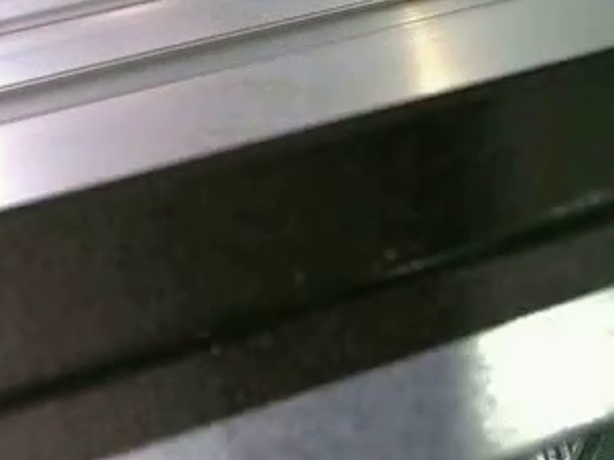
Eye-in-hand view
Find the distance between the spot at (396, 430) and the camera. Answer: 1.5 in
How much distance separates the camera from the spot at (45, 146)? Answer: 7.9 in
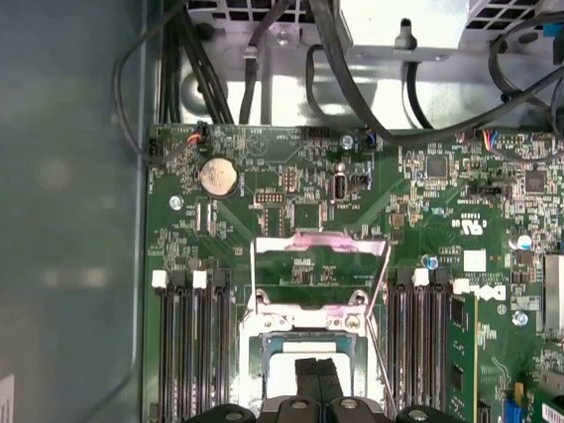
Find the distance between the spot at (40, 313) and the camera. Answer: 5.0 in
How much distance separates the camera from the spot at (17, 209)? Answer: 4.6 in
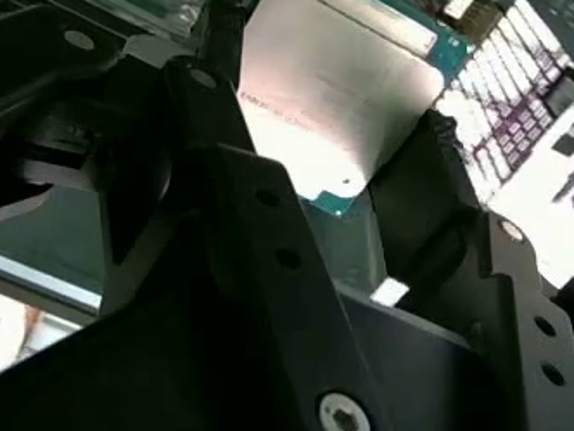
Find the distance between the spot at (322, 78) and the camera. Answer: 5.5 in
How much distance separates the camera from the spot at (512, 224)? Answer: 4.9 in
